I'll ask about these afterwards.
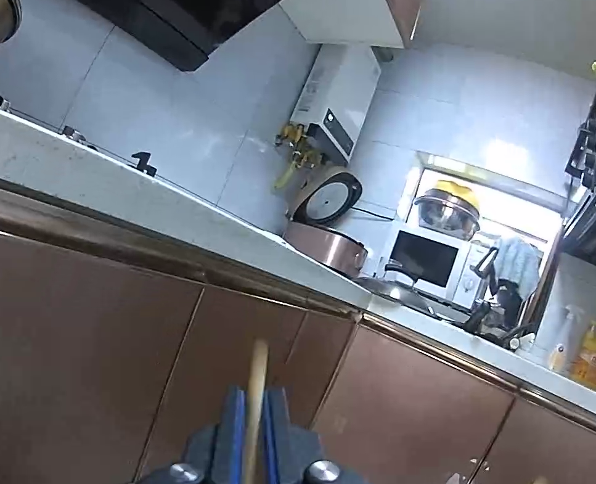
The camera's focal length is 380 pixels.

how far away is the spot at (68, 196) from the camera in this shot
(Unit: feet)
0.8 ft
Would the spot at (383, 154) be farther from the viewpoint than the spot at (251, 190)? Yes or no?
yes
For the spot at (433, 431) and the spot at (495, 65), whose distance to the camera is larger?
the spot at (495, 65)
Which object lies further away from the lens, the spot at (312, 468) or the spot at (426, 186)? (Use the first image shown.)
the spot at (426, 186)
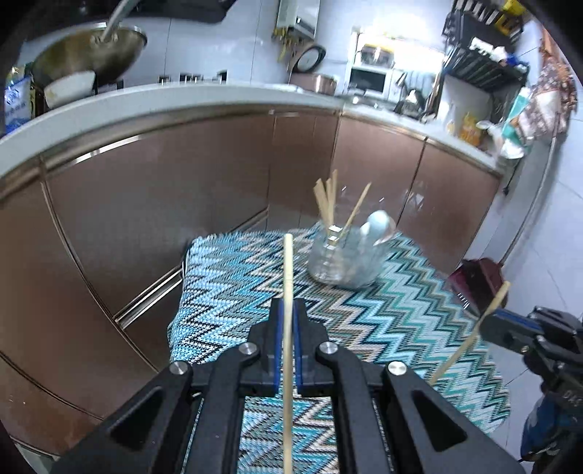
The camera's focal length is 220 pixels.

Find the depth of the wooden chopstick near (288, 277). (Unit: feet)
0.4 ft
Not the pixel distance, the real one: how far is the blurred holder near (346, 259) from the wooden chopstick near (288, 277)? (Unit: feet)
0.9 ft
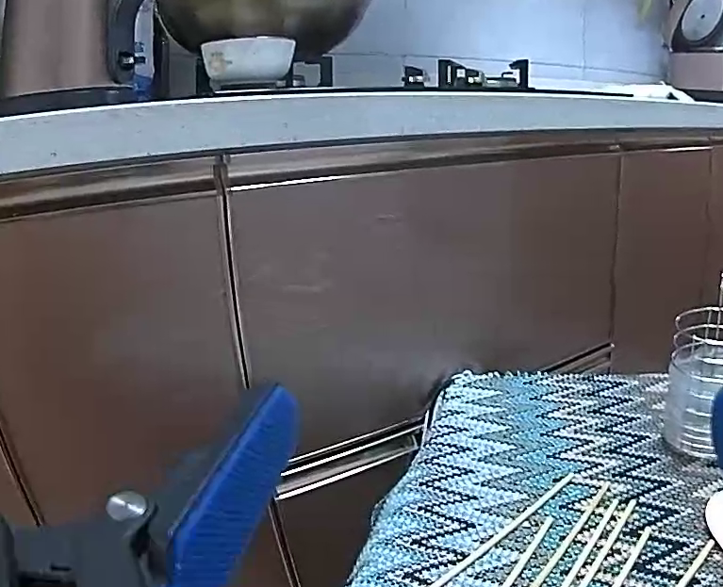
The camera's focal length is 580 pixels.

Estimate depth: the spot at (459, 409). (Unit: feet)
2.1 ft
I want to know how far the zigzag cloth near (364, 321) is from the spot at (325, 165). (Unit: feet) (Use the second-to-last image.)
3.0 ft
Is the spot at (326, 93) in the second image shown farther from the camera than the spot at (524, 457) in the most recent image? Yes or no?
yes
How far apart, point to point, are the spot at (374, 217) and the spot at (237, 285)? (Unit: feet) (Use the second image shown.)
0.9 ft
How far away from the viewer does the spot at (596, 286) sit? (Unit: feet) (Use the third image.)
2.6 ft
